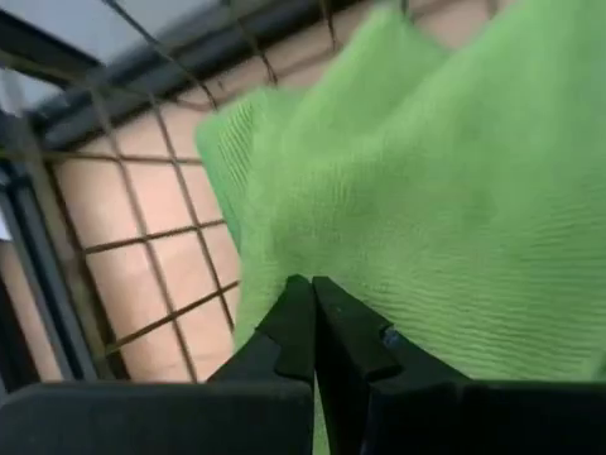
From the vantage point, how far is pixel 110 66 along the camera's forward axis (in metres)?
0.163

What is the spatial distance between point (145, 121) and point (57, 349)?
0.110m

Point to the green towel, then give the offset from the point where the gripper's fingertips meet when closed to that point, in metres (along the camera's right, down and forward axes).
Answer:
(457, 190), offset (0.044, -0.031, 0.014)

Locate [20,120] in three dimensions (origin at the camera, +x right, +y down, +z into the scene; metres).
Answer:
(-0.123, -0.047, 0.168)

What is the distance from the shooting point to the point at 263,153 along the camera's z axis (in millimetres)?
131

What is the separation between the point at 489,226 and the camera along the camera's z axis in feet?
0.396

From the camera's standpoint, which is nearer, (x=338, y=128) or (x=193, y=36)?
(x=338, y=128)

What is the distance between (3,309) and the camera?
7.33 inches

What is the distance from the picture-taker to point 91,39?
174mm

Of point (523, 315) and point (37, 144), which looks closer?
point (523, 315)

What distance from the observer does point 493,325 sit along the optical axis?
0.116m

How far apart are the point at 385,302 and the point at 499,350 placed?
0.032 metres

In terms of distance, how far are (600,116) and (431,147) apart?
43 mm

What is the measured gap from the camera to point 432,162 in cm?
12.4

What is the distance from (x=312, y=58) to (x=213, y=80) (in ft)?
0.139

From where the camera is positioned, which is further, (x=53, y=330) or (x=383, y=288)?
(x=53, y=330)

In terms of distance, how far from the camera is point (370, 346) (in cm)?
6.9

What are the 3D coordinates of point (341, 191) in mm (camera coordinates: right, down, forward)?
(11, -11, 123)
